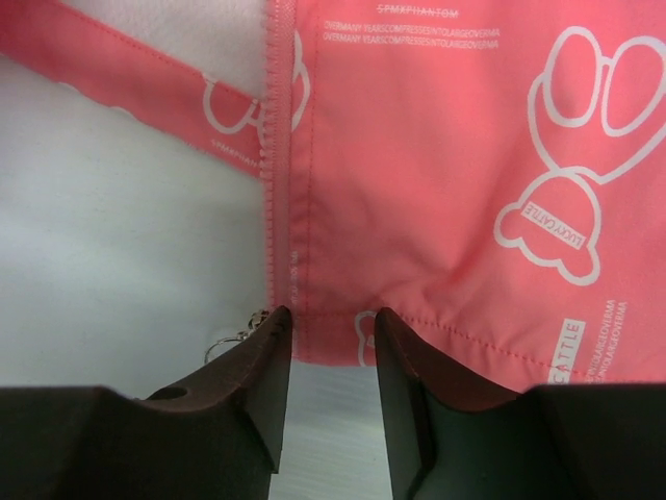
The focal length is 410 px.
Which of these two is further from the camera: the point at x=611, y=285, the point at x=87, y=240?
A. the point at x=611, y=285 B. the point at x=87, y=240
B
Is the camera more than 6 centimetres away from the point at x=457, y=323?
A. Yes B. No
A
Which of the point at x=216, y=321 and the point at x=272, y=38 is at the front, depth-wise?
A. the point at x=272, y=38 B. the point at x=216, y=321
A
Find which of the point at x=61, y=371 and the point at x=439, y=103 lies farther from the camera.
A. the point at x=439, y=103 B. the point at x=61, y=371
B
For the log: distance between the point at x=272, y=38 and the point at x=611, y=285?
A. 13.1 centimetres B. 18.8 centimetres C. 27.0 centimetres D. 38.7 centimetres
A
